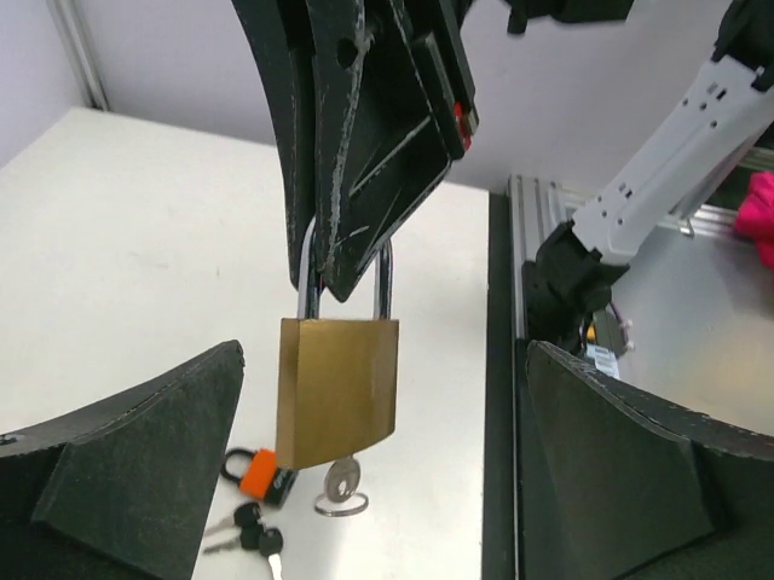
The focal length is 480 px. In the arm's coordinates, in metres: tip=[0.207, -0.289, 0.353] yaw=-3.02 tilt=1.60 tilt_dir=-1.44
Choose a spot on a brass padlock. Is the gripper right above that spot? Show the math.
Brass padlock: at (336, 363)
Spot straight below the gripper: (369, 413)
Offset right in the image ≈ -0.014 m
Offset up in the image ≈ 0.008 m
Image right, in the arm's axes = (cos(yaw), sin(yaw)) = (cos(-3.02), sin(-3.02)) = (-0.993, -0.121)
Image up, in the arm's axes = (-sin(yaw), cos(yaw)) = (0.121, -0.993)
Move = offset right × image right + offset up × image up = -0.014 × (-0.993, -0.121) + 0.008 × (0.121, -0.993) = (0.015, -0.006) m
New position = tip + move = (0.207, -0.289) + (0.015, -0.006) = (0.222, -0.295) m
Length of the move = √(0.015² + (-0.006)²) = 0.016 m
Lined up (within 0.02 m)? 0.016 < 0.02, so yes
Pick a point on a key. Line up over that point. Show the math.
Key: at (246, 516)
Spot straight below the gripper: (369, 413)
Offset right in the image ≈ -0.077 m
Offset up in the image ≈ 0.041 m (measured parallel to the ground, though from here the point appears below the landing spot)
Image right, in the arm's axes = (cos(yaw), sin(yaw)) = (cos(-3.02), sin(-3.02)) = (-0.993, -0.121)
Image up, in the arm's axes = (-sin(yaw), cos(yaw)) = (0.121, -0.993)
Move = offset right × image right + offset up × image up = -0.077 × (-0.993, -0.121) + 0.041 × (0.121, -0.993) = (0.081, -0.031) m
New position = tip + move = (0.207, -0.289) + (0.081, -0.031) = (0.288, -0.320) m
Length of the move = √(0.081² + (-0.031)²) = 0.087 m
Lined up before the move (within 0.02 m)? 0.087 ≥ 0.02, so no
